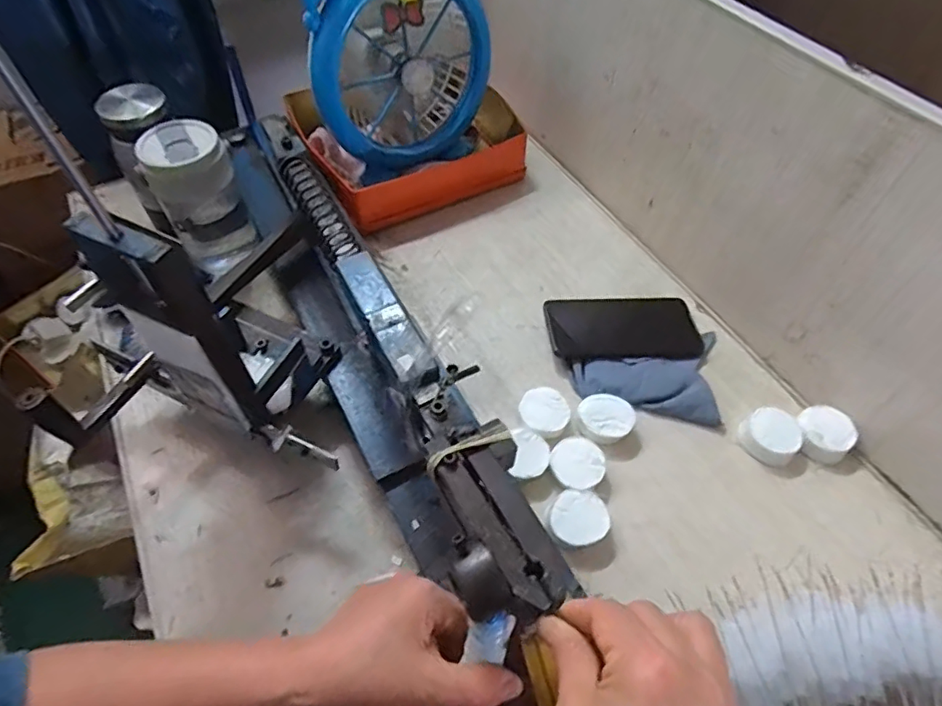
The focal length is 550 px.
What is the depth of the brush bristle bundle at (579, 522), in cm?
46.1
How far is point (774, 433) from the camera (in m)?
0.501
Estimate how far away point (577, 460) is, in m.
0.483
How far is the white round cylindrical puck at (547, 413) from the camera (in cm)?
52.1
